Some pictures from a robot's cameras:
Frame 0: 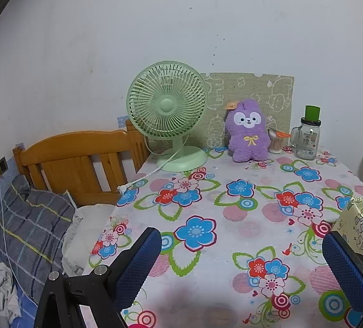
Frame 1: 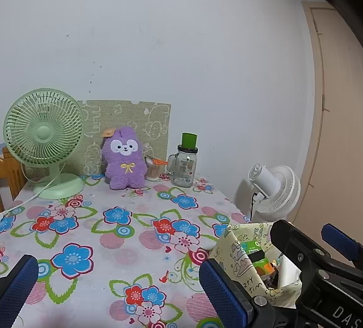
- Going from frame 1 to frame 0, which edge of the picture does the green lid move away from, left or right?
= left
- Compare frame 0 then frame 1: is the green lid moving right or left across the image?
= left
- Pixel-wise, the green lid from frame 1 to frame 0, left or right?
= right
